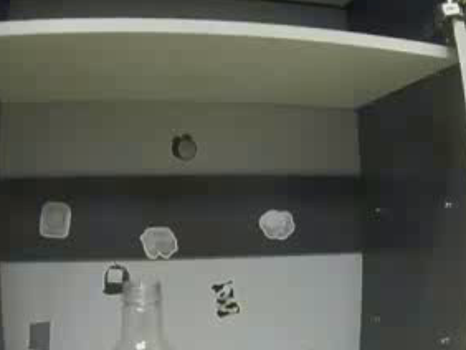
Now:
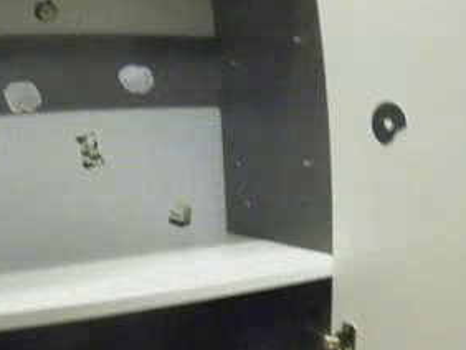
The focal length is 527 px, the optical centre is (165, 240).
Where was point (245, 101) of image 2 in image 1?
[389, 247]
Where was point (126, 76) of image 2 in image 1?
[266, 222]
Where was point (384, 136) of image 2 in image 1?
out of view
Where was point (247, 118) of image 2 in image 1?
[389, 266]
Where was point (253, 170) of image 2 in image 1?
[390, 326]
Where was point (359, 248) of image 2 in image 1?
out of view
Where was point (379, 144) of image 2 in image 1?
out of view
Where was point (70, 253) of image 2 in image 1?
out of view
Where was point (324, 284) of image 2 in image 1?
out of view
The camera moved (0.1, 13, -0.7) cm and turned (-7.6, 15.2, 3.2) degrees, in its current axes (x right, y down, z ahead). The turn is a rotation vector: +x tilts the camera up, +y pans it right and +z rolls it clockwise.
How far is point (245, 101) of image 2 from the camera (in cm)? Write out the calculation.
In image 1: (389, 247)
Lens distortion: too large to triangulate
Depth ≈ 66.5 cm
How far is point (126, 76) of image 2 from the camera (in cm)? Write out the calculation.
In image 1: (266, 222)
Lens distortion: too large to triangulate
Depth ≈ 68.7 cm
